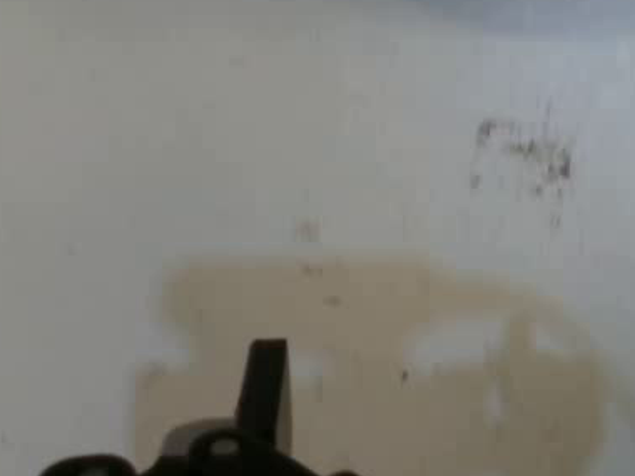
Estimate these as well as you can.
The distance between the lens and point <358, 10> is 356 mm.
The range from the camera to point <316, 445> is 371 mm.
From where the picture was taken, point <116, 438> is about 380 mm away.
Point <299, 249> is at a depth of 365 mm.
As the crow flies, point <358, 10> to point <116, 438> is 180 mm.
